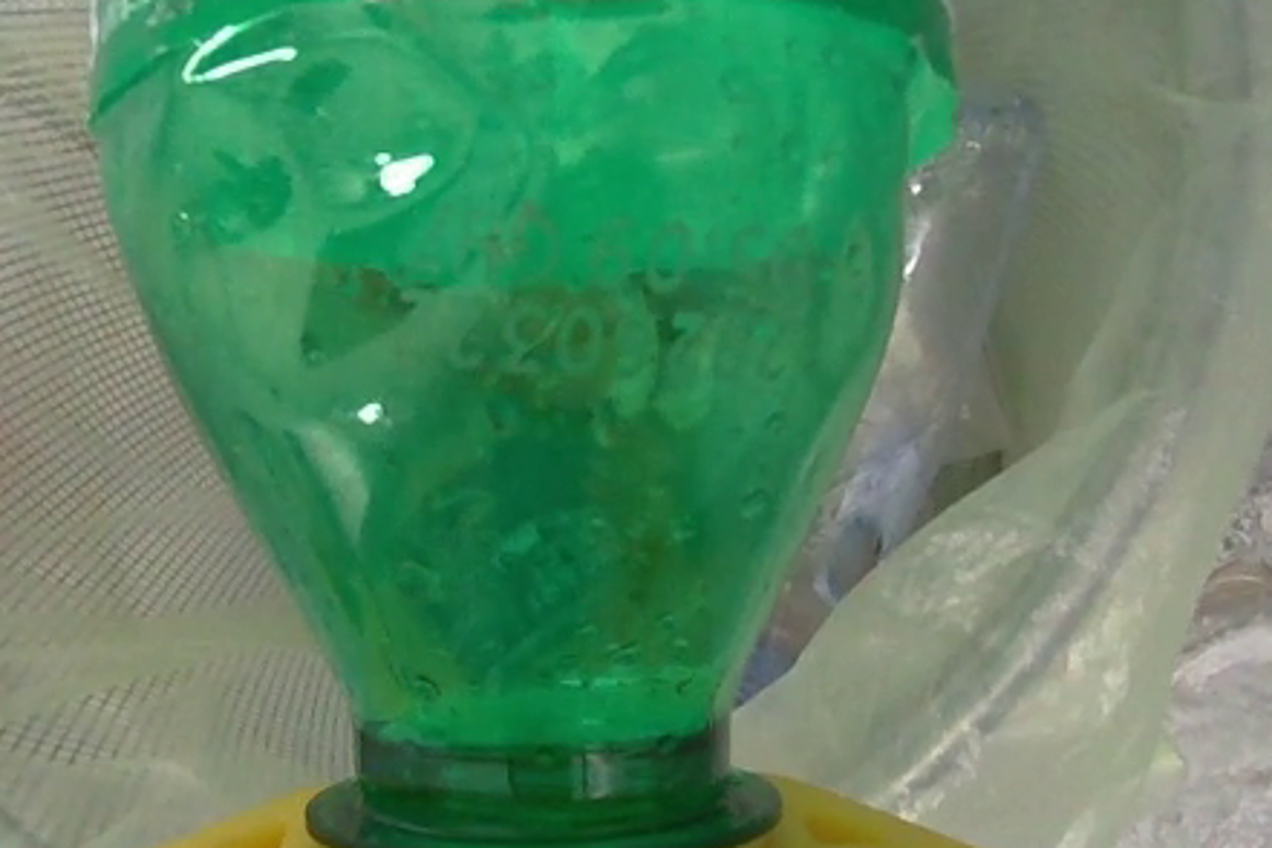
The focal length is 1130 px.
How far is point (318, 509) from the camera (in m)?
0.072
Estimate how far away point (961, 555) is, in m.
0.135
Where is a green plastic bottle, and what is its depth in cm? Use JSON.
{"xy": [529, 85], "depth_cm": 6.5}
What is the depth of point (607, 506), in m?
0.069
